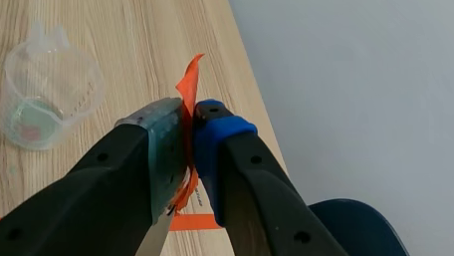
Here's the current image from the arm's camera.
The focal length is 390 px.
Would you mind estimating how wide the measuring cup is? (in centimeters) Round it.
Approx. 11 centimetres
